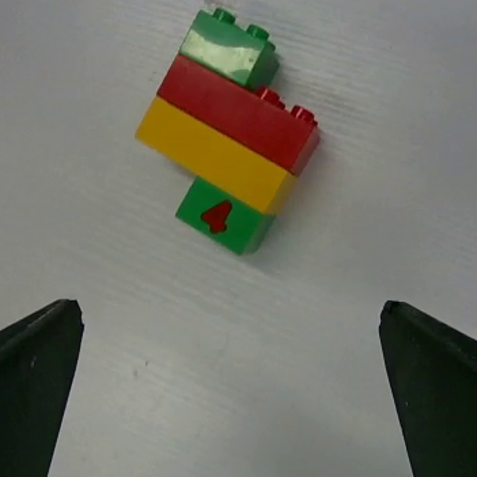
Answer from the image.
**Question:** Tell me how far into the scene the yellow brick @ [242, 173] sits, measured from the camera. [centimetres]
**Answer:** 20.9cm

**Question:** How far forward along the tool axis does the green brick @ [207, 207] sit relative to the gripper's fingertips in centimetres?
**Answer:** 6.7cm

